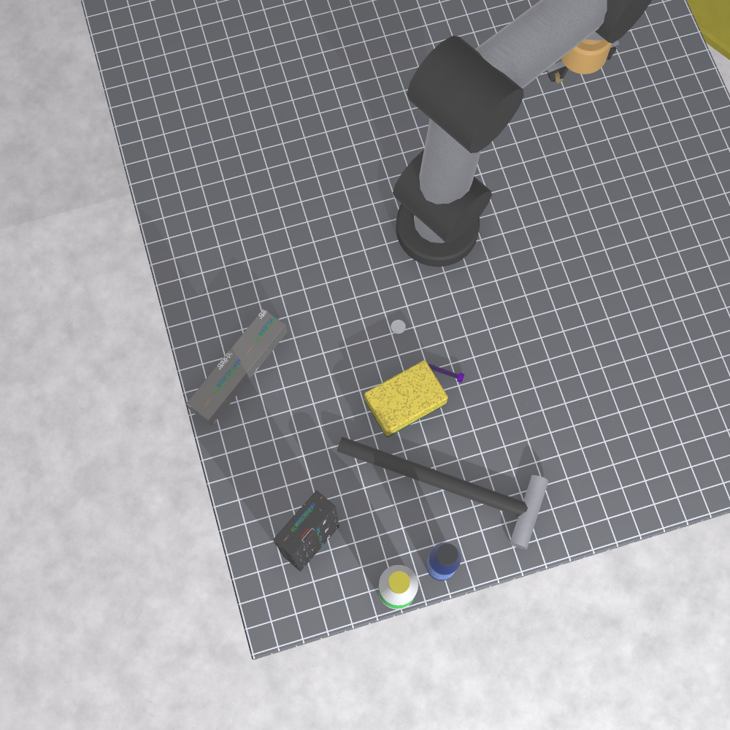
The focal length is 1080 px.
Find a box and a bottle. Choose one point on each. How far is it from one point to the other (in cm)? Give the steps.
Box: at (307, 531), depth ≈ 145.9 cm
Bottle: at (398, 587), depth ≈ 149.8 cm
Offset across the image ≈ 15.0 cm
Depth offset = 149.8 - 145.9 = 3.9 cm
Straight-line distance = √(offset across the image² + depth offset²) = √(15.0² + 3.9²) = 15.5 cm
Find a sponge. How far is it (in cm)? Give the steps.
Pixel: (405, 398)
Edges: (374, 416), (437, 380)
Span in pixels = √((437 - 374)² + (416 - 380)²) = 73 px
Physical span ≈ 11.4 cm
Distance from the camera = focal length × physical span / span in pixels = 1080 × 11.4 / 73 = 168.7 cm
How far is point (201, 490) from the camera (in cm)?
243.5
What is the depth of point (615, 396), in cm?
170.4
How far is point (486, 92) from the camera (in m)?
1.359
